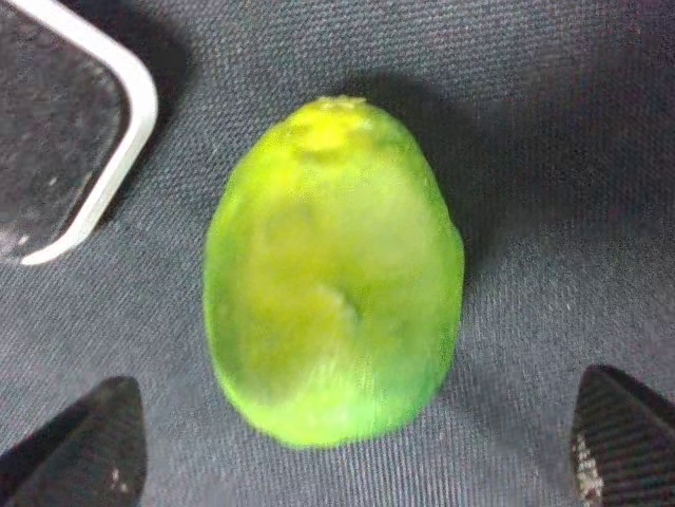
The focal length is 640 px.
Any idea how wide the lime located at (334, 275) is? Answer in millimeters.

59mm

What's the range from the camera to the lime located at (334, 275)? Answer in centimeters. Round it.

13cm

